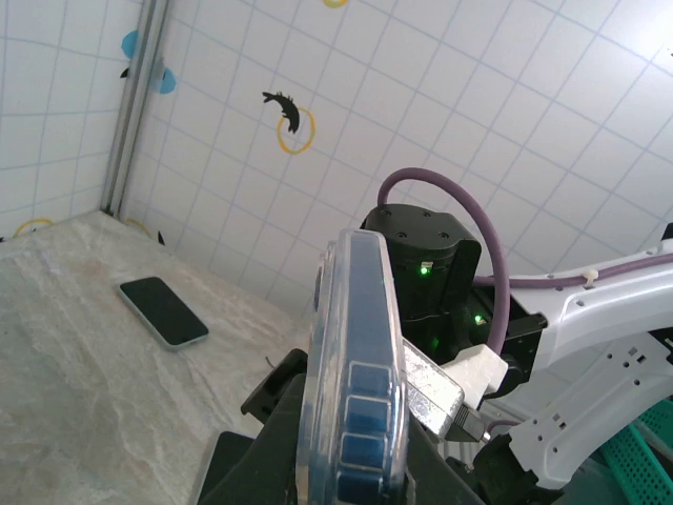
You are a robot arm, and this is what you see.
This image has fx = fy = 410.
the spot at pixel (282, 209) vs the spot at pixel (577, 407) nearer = spot at pixel (577, 407)
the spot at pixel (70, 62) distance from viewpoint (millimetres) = 595
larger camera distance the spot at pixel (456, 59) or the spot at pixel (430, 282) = spot at pixel (456, 59)
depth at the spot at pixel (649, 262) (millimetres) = 333
